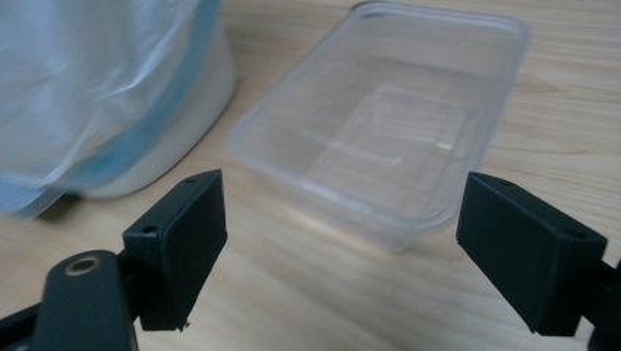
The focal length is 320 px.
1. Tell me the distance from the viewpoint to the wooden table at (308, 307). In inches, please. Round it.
7 in.
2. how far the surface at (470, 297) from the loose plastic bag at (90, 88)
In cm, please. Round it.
22 cm.
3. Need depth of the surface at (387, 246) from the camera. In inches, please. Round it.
7 in.
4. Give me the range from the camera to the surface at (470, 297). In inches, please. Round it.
6 in.
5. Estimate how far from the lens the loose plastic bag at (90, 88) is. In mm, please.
166 mm.
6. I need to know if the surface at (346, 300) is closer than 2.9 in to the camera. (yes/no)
No.
